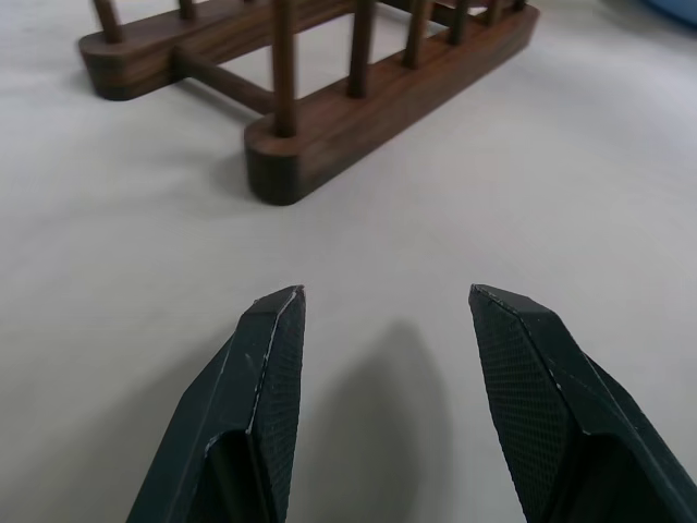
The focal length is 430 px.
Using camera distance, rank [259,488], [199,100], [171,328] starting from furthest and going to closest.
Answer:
[199,100], [171,328], [259,488]

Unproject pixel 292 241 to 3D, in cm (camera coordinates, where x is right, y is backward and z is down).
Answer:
(-1.8, -13.8, -0.7)

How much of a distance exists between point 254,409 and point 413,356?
0.059 meters

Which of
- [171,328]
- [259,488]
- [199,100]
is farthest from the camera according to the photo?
[199,100]

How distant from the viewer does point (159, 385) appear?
4.02 inches

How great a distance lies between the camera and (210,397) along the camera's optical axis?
0.212ft

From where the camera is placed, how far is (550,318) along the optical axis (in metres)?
0.077

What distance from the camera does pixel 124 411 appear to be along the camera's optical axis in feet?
0.320

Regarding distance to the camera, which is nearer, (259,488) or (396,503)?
(259,488)

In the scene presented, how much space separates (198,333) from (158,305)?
0.015m

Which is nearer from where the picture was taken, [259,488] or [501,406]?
[259,488]

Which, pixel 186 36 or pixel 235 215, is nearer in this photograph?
pixel 235 215

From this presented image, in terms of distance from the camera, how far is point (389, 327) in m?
0.118

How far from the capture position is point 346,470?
0.092 metres

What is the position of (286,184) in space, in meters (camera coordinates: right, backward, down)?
(-0.020, -0.140, -0.026)

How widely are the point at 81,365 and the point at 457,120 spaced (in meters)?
0.174

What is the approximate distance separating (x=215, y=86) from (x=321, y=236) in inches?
3.40

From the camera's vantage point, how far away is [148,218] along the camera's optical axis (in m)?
0.137

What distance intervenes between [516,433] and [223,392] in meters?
0.052

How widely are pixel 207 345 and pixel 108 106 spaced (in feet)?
0.415

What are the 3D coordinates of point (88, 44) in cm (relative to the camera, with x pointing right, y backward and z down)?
(-10.4, -17.0, -8.8)

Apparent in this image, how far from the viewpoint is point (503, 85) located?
0.736ft

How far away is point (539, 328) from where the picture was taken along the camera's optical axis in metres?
0.074
